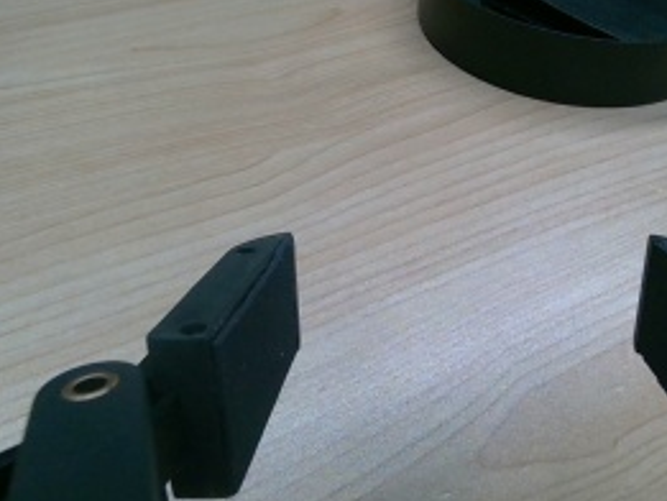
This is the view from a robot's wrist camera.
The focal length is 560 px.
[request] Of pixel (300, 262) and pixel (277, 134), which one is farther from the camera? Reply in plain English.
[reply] That's pixel (277, 134).
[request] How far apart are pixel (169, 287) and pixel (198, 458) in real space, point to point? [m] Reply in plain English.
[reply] My estimate is 0.107 m.
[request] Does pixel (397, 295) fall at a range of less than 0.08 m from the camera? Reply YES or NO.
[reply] NO
